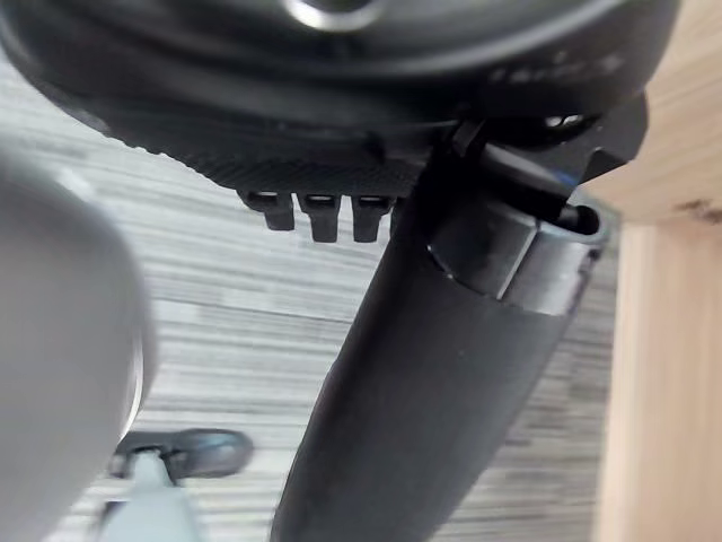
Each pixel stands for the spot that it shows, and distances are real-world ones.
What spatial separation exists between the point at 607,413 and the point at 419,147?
0.965m

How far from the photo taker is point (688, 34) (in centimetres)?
41.2

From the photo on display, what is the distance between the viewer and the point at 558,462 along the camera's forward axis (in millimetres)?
745

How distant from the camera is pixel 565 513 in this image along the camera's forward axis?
74.4 centimetres

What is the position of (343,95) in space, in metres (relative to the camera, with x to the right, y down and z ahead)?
(-0.004, -0.025, 0.044)

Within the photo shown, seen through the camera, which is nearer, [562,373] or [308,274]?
[308,274]

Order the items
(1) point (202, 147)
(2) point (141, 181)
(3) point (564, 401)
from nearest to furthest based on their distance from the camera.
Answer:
(1) point (202, 147), (2) point (141, 181), (3) point (564, 401)

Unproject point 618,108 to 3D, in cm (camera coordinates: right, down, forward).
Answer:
(4.1, -3.0, 5.6)

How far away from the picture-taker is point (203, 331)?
55.5 cm

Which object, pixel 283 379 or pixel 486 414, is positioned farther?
pixel 283 379

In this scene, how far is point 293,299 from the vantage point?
59.5cm

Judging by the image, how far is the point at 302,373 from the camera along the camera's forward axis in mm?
592

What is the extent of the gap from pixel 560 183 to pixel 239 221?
597mm

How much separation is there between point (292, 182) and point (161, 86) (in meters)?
0.041

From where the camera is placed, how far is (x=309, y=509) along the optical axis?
0.071 metres

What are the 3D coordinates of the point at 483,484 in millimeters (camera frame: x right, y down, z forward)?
(218, 395, 686)

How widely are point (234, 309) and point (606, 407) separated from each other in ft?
2.769

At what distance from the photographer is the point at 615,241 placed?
0.825 meters

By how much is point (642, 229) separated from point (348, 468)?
1.020 metres

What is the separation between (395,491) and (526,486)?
81.6 centimetres

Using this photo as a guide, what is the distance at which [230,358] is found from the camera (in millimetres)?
563

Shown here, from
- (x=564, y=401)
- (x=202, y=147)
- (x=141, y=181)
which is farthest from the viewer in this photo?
(x=564, y=401)

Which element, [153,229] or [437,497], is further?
[153,229]
